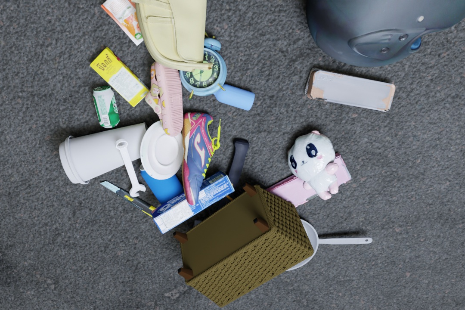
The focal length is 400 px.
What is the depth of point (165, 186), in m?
1.055
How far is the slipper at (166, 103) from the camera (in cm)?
98.5
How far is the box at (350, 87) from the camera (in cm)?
100.4
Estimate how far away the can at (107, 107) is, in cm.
101.1
